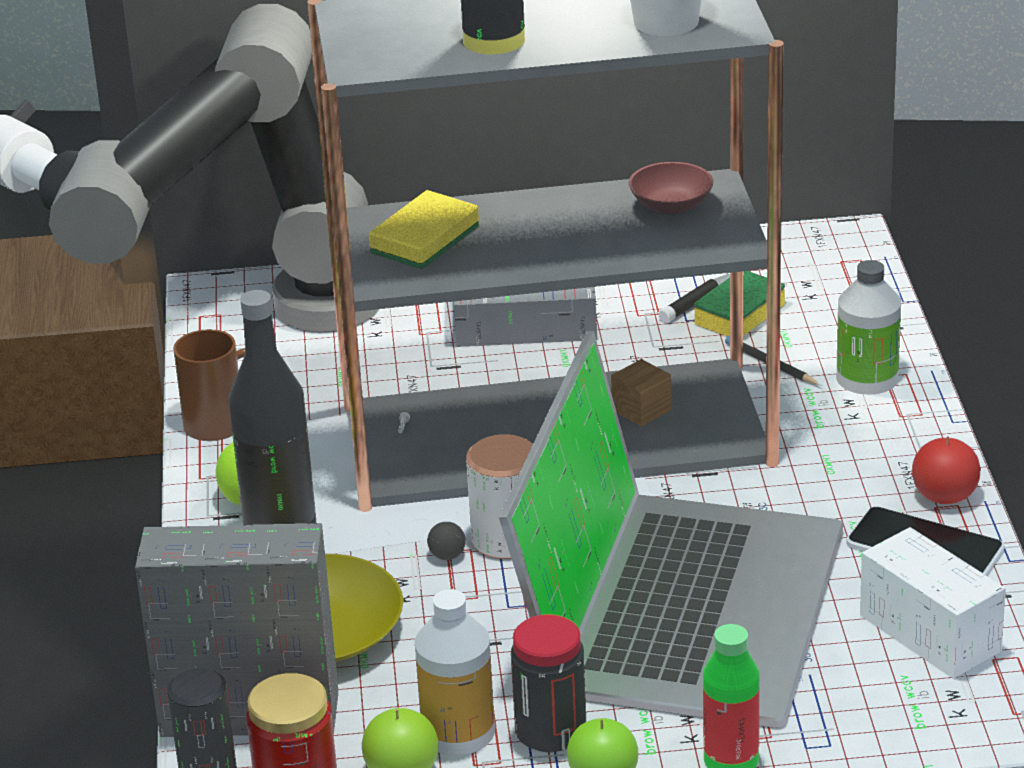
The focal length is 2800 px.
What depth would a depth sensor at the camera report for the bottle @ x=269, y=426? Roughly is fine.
2.8 m
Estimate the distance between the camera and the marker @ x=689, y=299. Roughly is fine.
3.3 m
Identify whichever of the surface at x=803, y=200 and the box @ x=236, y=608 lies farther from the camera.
The surface at x=803, y=200
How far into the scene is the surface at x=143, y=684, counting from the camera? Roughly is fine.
4.0 m
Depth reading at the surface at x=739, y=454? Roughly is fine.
3.0 m
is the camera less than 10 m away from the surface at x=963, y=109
Yes
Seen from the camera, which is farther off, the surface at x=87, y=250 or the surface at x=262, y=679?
The surface at x=87, y=250
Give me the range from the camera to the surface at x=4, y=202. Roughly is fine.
5.3 m
